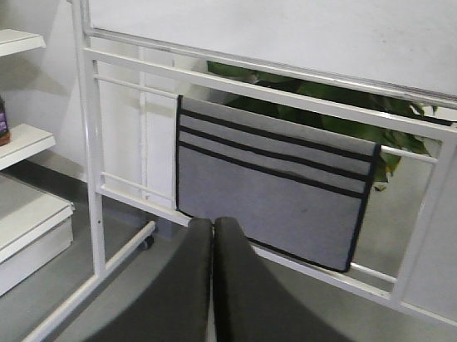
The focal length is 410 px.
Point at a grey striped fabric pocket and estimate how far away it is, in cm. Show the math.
Location: (294, 183)
Endpoints: (176, 162), (364, 209)
Apparent size = √((364 − 176)² + (209 − 162)²) = 194 px
Real size ≈ 38.7 cm
Distance from the camera = focal length × real size / apparent size = 410 × 38.7 / 194 = 81.8 cm
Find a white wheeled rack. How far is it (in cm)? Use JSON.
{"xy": [420, 291], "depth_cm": 74.1}
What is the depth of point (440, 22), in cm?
57.5
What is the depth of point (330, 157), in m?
0.71
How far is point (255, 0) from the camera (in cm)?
68.4
